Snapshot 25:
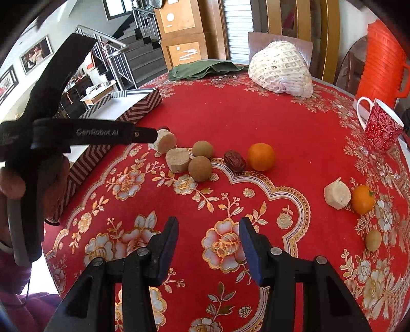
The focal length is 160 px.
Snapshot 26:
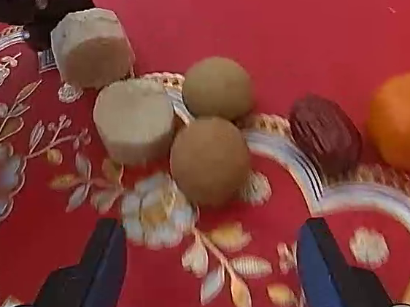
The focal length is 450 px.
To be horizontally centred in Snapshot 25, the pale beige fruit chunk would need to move left.
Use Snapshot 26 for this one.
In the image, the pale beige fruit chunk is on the left.
